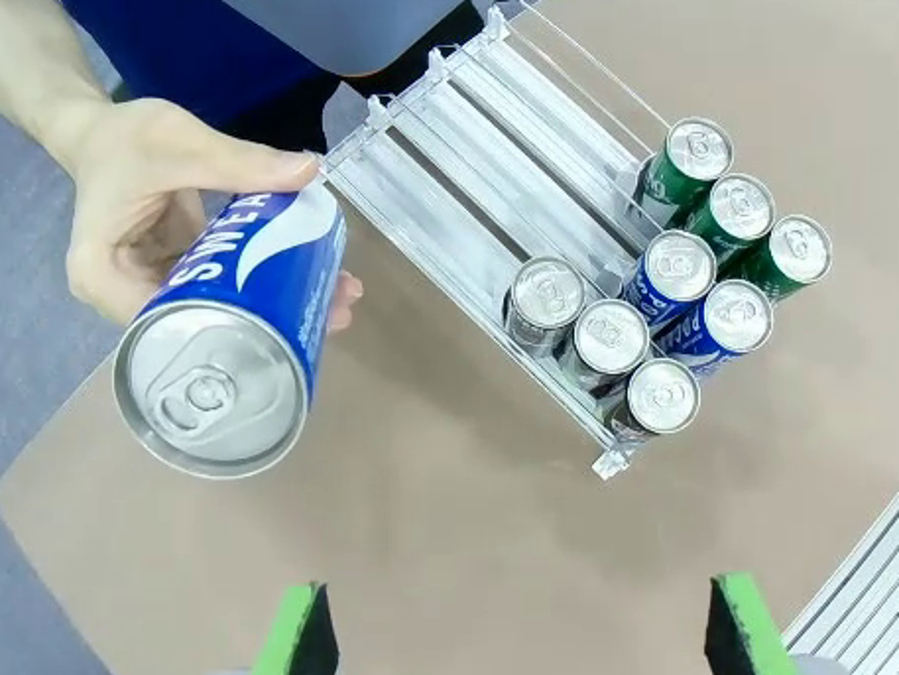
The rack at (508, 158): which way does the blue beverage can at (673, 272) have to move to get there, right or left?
Left
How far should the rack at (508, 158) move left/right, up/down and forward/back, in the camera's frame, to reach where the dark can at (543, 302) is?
Right by 2.7 cm, down by 14.4 cm, back by 13.8 cm
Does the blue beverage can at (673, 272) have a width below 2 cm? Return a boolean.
False
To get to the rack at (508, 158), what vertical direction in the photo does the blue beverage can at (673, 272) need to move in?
Up
